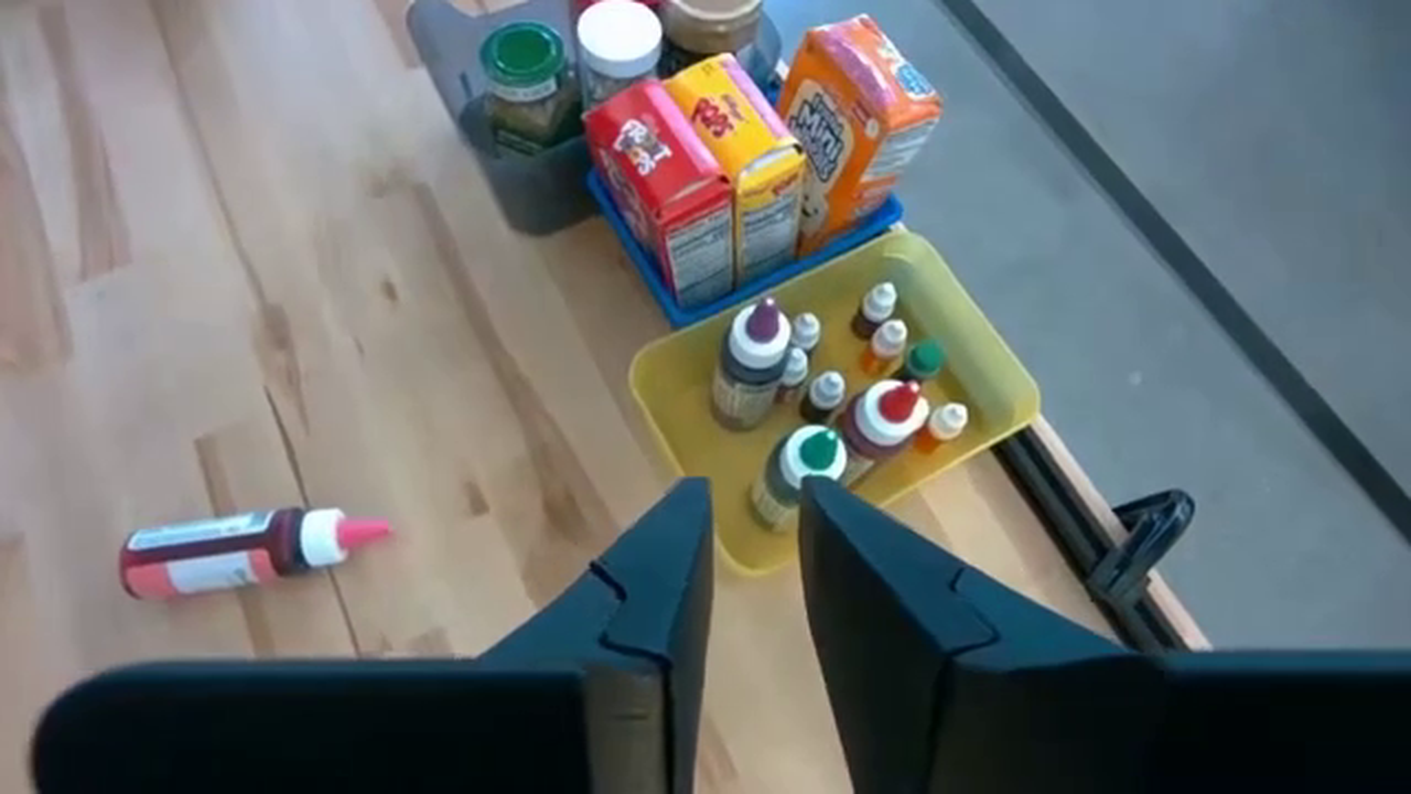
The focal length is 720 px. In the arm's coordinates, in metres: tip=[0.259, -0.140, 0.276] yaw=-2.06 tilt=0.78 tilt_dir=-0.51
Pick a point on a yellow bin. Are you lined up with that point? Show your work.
Yellow bin: at (997, 376)
Spot straight below the gripper: (704, 660)
Gap right in the image ≈ 0.157 m
Gap up in the image ≈ 0.142 m
Image right, in the arm's axes = (cos(yaw), sin(yaw)) = (cos(-2.06), sin(-2.06)) = (-0.470, -0.883)
Image up, in the arm's axes = (-sin(yaw), cos(yaw)) = (0.883, -0.470)
Move = gap right × image right + gap up × image up = 0.157 × (-0.470, -0.883) + 0.142 × (0.883, -0.470) = (0.052, -0.205) m
Target = tip + move = (0.259, -0.140) + (0.052, -0.205) = (0.311, -0.345) m
Length of the move = √(0.052² + (-0.205)²) = 0.211 m
Lined up (within 0.02 m)? 0.211 ≥ 0.02, so no
